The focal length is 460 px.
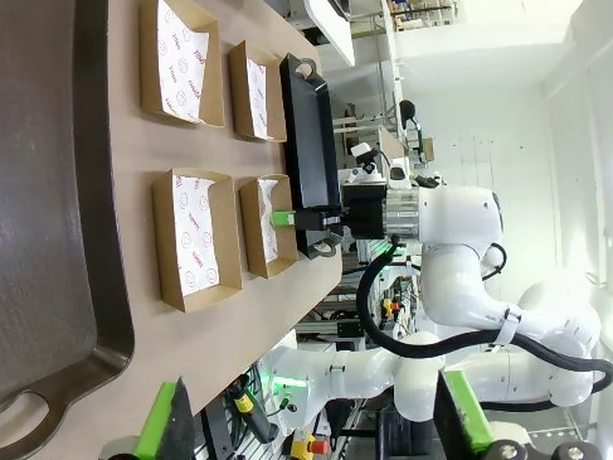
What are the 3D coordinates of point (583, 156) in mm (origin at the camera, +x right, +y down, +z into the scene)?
(2623, -706, 3745)

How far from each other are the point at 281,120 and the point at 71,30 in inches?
18.71

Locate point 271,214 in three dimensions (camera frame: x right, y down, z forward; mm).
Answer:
(-57, -24, 730)

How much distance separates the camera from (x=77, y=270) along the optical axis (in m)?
0.333

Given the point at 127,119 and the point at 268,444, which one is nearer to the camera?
the point at 127,119

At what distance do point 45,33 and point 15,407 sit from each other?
28.1 centimetres

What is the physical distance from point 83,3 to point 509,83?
4.575 metres

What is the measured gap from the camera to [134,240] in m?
0.410

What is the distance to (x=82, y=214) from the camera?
0.341 metres

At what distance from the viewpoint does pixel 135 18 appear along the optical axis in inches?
16.37

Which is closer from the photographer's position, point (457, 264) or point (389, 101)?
point (457, 264)

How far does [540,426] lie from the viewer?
157.93 inches

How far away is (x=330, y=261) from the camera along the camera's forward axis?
3.413ft

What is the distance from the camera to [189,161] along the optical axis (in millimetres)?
514

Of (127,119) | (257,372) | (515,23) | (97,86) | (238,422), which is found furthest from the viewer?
(515,23)

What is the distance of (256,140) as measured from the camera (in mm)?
696

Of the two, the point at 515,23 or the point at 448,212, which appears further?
the point at 515,23

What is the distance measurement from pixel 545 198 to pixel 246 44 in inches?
174.50

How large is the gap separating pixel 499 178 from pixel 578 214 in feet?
2.980

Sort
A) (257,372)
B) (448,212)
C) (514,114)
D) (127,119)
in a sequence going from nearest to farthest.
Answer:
(127,119)
(448,212)
(257,372)
(514,114)

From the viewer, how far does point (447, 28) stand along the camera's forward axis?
3994 millimetres

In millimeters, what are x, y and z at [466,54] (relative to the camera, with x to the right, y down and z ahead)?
(1544, -1714, 4040)

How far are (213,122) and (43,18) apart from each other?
0.859 feet
